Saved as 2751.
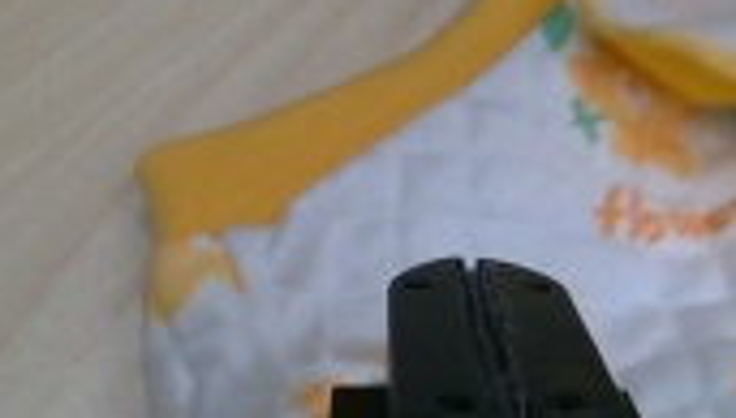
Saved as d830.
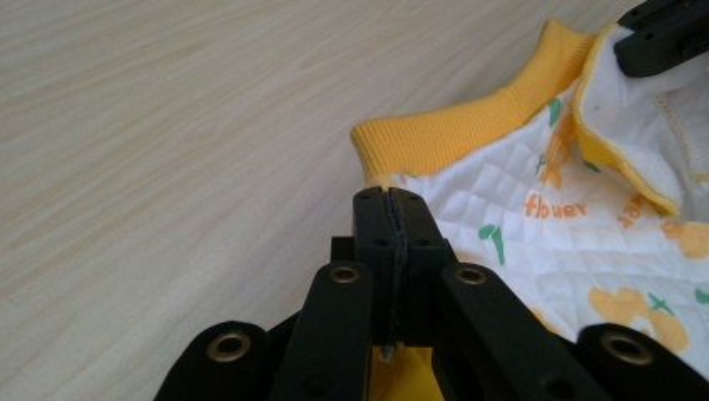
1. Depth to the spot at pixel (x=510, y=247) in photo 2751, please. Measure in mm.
The distance between the lens and the spot at pixel (x=510, y=247) in photo 2751 is 158mm.
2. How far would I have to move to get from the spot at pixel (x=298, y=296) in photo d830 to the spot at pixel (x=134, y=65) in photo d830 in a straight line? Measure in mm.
The estimated distance from the spot at pixel (x=134, y=65) in photo d830 to the spot at pixel (x=298, y=296) in photo d830 is 176mm.
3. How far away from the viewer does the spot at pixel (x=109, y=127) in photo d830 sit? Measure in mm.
From the lens, the spot at pixel (x=109, y=127) in photo d830 is about 199mm away.
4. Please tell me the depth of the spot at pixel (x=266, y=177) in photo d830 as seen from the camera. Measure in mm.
The spot at pixel (x=266, y=177) in photo d830 is at a depth of 195mm.
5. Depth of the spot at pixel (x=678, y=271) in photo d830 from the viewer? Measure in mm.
The estimated depth of the spot at pixel (x=678, y=271) in photo d830 from the camera is 176mm.
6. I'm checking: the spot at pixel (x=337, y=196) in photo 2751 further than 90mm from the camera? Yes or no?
yes
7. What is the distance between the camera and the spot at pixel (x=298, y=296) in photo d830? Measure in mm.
The camera is separated from the spot at pixel (x=298, y=296) in photo d830 by 168mm.
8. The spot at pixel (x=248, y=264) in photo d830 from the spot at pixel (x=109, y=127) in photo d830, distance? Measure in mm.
Measured point to point, the spot at pixel (x=248, y=264) in photo d830 and the spot at pixel (x=109, y=127) in photo d830 are 114mm apart.
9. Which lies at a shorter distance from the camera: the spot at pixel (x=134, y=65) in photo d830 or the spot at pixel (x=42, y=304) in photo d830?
In the comparison between the spot at pixel (x=134, y=65) in photo d830 and the spot at pixel (x=42, y=304) in photo d830, the closer to the camera is the spot at pixel (x=42, y=304) in photo d830.
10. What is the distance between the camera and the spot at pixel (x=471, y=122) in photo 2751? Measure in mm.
The photo places the spot at pixel (x=471, y=122) in photo 2751 at a depth of 169mm.
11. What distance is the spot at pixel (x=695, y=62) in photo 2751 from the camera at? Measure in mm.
The depth of the spot at pixel (x=695, y=62) in photo 2751 is 163mm.
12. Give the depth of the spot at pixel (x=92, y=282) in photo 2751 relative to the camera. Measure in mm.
Measured from the camera, the spot at pixel (x=92, y=282) in photo 2751 is 159mm away.
